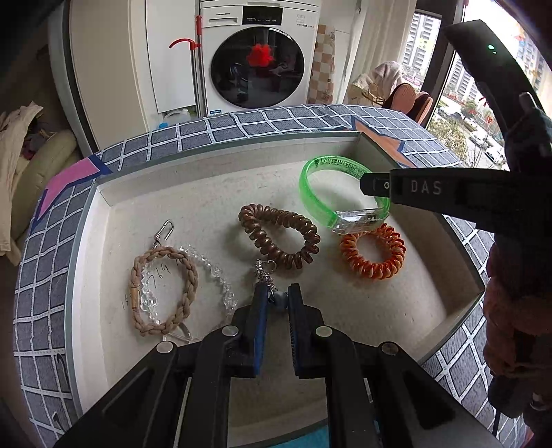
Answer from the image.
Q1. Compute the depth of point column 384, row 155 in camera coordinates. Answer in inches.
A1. 7.5 inches from the camera.

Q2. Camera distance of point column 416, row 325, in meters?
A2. Point column 416, row 325 sits about 0.124 meters away.

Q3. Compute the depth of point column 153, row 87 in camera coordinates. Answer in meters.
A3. Its depth is about 0.751 meters.

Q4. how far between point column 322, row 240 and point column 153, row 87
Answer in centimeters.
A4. It's about 117.9 centimeters.

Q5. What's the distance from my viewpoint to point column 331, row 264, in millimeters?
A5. About 148 millimeters.

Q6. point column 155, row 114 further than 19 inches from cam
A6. Yes.

